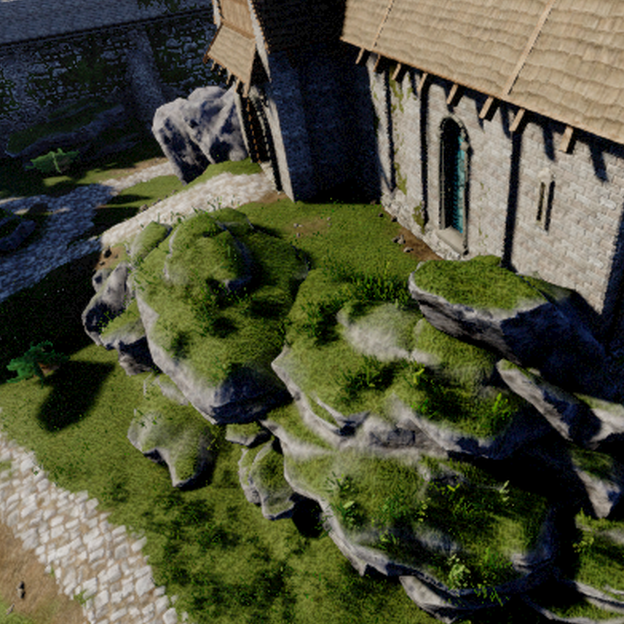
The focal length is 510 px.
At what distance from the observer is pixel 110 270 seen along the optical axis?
21153 millimetres

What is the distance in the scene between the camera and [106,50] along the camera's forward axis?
128ft

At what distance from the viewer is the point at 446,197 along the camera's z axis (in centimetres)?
1526

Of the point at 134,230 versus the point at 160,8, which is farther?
the point at 160,8

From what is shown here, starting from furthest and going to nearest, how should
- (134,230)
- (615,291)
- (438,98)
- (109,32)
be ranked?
(109,32), (134,230), (438,98), (615,291)

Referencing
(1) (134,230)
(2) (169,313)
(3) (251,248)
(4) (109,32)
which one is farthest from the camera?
(4) (109,32)

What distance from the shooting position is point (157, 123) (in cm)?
2548

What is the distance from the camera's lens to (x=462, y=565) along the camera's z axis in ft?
36.2

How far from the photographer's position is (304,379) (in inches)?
498

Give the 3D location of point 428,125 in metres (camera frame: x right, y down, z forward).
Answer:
(3.50, -5.61, 14.40)

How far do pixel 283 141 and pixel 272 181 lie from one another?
370cm

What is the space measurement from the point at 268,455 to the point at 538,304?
811 cm

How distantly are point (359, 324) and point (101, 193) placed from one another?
25992 millimetres

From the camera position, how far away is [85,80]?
1566 inches

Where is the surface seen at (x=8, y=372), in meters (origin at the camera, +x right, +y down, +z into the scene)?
(-11.42, 2.09, 21.36)

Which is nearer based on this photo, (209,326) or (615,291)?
(615,291)

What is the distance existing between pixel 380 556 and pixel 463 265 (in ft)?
20.3

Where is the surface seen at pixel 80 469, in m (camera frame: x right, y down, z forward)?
(-6.95, 4.63, 17.35)

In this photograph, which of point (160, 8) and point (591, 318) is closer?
point (591, 318)

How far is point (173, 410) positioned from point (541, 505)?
11353 millimetres

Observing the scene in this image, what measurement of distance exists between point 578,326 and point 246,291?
8.83 meters

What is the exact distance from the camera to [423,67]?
12.5m

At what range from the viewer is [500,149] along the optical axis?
38.1 feet
